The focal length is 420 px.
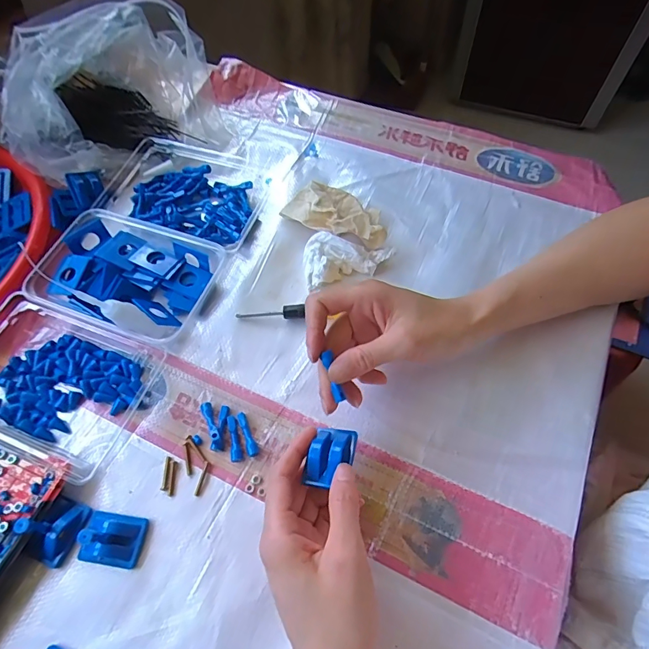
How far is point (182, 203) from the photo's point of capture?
48.2 cm

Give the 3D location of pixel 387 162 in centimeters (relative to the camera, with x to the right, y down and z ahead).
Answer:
(7.5, -19.1, 49.9)

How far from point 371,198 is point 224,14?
1.056 m

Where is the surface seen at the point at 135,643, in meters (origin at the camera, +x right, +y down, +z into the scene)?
(-0.130, 0.219, 0.290)

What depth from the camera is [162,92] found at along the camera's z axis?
0.517 m

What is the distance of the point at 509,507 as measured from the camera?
0.313 metres

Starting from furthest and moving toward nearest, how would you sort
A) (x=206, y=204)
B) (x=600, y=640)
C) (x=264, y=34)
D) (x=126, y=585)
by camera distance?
(x=264, y=34) → (x=206, y=204) → (x=600, y=640) → (x=126, y=585)

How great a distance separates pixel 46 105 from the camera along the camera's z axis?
44.9 cm

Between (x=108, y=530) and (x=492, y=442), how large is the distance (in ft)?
0.991

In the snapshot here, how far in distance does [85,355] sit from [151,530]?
0.550 feet

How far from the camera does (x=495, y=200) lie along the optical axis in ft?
1.512

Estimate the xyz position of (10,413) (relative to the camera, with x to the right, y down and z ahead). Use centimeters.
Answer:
(-27.2, 7.7, 36.5)

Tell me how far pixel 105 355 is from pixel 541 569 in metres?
0.393

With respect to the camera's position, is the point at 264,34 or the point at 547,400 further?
the point at 264,34

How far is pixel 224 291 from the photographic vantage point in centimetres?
42.6

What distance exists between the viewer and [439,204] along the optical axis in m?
0.459

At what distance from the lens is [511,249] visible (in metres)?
0.433

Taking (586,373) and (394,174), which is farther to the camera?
(394,174)

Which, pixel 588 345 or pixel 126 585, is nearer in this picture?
pixel 126 585

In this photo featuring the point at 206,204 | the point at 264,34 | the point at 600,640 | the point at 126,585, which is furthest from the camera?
the point at 264,34

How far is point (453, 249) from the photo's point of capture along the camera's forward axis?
0.428m

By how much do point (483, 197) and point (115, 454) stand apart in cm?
44.1

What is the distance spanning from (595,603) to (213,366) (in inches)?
15.51
